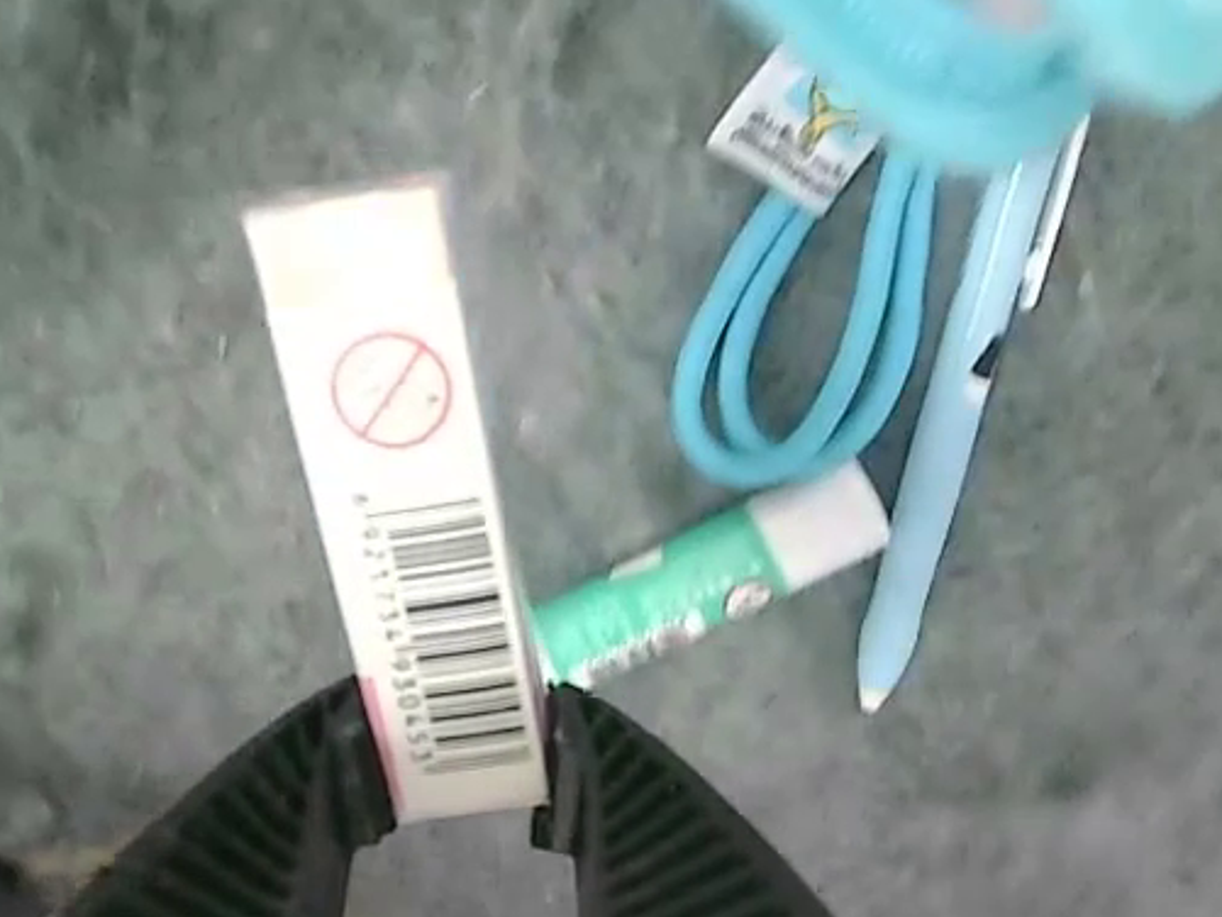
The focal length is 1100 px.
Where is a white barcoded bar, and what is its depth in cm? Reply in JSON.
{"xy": [396, 469], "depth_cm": 10.2}
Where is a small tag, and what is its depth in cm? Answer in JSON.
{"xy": [796, 128], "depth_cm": 19.4}
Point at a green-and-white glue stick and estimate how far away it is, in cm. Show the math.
Location: (703, 581)
Edges: (685, 530), (727, 621)
Size in the image = sqrt((727 - 685)^2 + (621 - 530)^2) = 100 px
Actual size ≈ 1.9 cm
Depth = focal length * actual size / size in the image = 1100 * 1.9 / 100 = 20.9 cm
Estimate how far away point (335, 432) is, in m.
0.10
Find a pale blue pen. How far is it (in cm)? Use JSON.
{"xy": [959, 418], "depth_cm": 20.7}
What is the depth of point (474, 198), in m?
0.20
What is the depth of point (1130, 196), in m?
0.20
